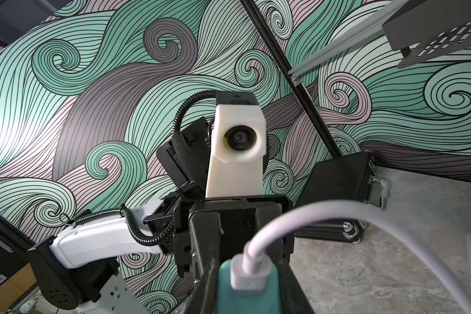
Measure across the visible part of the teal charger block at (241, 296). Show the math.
Physical size ≈ 2.3 cm
Edges: (216, 296), (280, 296)
Size in pixels = 280 − 216 = 64 px
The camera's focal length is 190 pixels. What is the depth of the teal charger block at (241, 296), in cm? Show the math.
Depth = focal length × physical size / size in pixels = 190 × 2.3 / 64 = 6.8 cm
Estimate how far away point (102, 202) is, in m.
0.657
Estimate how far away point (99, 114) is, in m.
0.619
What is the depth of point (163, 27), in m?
0.628
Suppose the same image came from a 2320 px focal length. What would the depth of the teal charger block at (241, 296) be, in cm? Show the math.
Depth = focal length × physical size / size in pixels = 2320 × 2.3 / 64 = 83.4 cm
